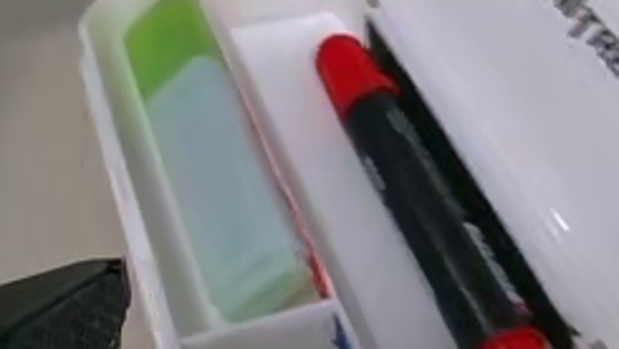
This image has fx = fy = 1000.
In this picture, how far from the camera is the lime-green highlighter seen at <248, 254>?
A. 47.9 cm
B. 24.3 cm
B.
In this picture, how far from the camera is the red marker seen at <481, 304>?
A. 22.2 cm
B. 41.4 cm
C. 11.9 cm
A.
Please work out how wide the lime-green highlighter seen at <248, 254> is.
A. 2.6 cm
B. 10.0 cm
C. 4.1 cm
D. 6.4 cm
A.
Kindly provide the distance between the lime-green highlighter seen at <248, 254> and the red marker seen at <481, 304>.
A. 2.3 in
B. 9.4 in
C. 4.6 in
A.
